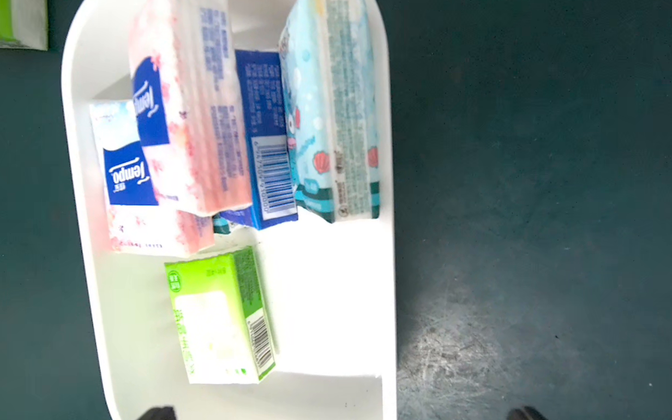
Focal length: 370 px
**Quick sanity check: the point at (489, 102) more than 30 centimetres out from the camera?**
no

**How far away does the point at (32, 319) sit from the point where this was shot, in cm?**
approximately 31.0 centimetres

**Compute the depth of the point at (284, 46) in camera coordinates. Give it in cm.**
approximately 14.8 centimetres

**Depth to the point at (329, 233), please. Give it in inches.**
approximately 8.8 inches

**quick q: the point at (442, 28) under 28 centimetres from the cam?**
yes

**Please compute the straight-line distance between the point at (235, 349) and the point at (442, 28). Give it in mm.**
approximately 202 millimetres

